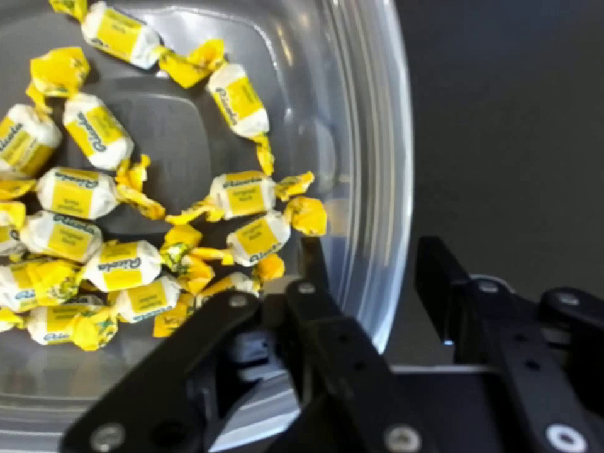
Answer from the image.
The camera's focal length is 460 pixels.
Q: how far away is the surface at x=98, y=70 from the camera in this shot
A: Approx. 171 mm.
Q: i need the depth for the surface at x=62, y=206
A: Approx. 165 mm.
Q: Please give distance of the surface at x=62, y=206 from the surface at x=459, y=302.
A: Approx. 139 mm.
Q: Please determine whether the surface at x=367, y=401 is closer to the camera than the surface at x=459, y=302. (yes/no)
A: Yes.
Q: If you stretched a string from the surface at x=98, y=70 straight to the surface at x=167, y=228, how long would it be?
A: Approx. 64 mm.
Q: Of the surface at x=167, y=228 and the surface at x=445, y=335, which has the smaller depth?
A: The surface at x=445, y=335.
